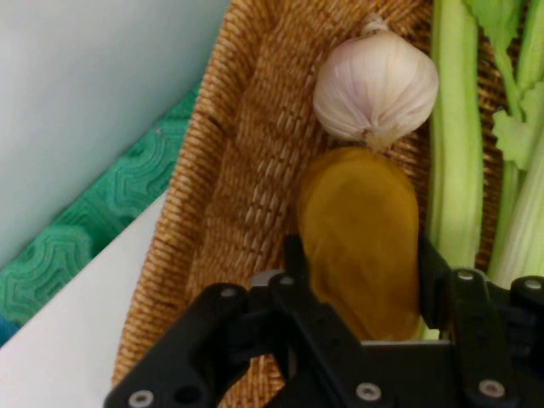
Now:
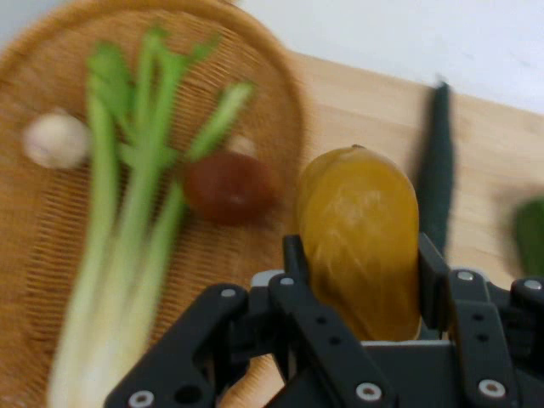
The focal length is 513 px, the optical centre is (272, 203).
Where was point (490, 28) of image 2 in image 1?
out of view
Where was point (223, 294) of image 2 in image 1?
on the gripper
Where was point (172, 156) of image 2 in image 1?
out of view
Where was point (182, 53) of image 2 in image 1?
out of view
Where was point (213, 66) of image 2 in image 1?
out of view
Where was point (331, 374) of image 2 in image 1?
on the gripper
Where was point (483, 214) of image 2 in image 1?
out of view
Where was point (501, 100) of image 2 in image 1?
out of view
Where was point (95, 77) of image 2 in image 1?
out of view
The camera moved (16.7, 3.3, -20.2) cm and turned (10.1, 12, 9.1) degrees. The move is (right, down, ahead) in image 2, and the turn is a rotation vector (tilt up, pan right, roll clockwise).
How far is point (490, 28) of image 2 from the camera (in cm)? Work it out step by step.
Same point in image 1: out of view, so can't triangulate
Estimated depth ≈ 49.7 cm
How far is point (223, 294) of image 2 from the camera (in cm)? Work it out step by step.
Same point in image 1: it moves with the camera, so can't triangulate
Estimated depth ≈ 14.2 cm
